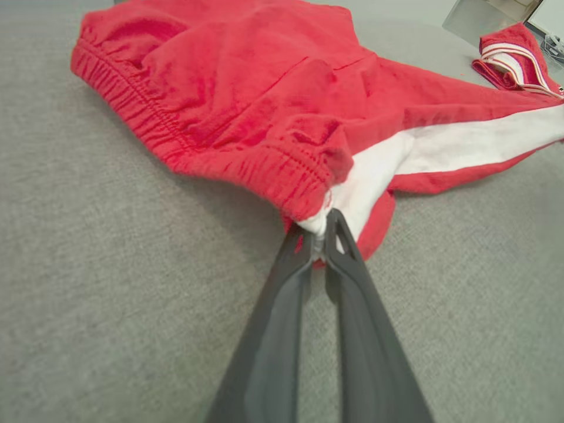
how far apart pixel 332,107 and the garment at pixel 239,94
Round it.
About 0.06 m apart.

Work out how far pixel 406,257 is from the camera's viewpoint. Round it.
Maybe 0.16 m.

What depth would a depth sensor at the camera report for the garment at pixel 239,94? Round it.
0.16 m from the camera.

What is the depth value of pixel 97,214? Round it.
Depth: 0.13 m.

So how far away from us is pixel 332,107 in this picture? Round it.
Estimated at 0.18 m.

What is the direct line distance between pixel 462,242 and pixel 406,257? Round it.
About 0.05 m, straight-line.

If I'm looking through this camera, how far away is pixel 492,69? Round it.
Looks like 0.37 m.

Order pixel 245,30 and pixel 434,345 by distance to the camera: which is closest?
Pixel 434,345 is nearer the lens.

